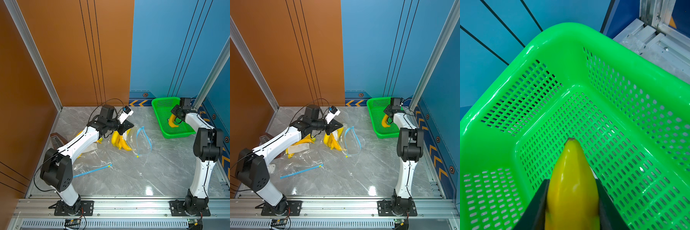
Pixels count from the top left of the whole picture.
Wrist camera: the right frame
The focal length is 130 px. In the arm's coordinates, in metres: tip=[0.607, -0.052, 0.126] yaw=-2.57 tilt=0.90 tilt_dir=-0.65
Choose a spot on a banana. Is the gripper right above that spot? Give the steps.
Banana: at (570, 159)
Where the gripper would land: (572, 186)
Error right in the image: about 0.007 m
Error up in the image: about 0.017 m
Image right, in the arm's axes = (cos(yaw), sin(yaw)) = (cos(-2.57), sin(-2.57)) = (-0.841, -0.541)
Image up, in the arm's axes = (-sin(yaw), cos(yaw)) = (0.541, -0.841)
Move = error right * image right + error up * image up = 0.007 * (-0.841, -0.541) + 0.017 * (0.541, -0.841) = (0.003, -0.018) m
New position = tip + move = (0.607, -0.052) + (0.003, -0.018) = (0.610, -0.070) m
Length of the move = sqrt(0.003^2 + (-0.018)^2) = 0.018 m
Lined up (within 0.02 m)? 0.018 < 0.02, so yes
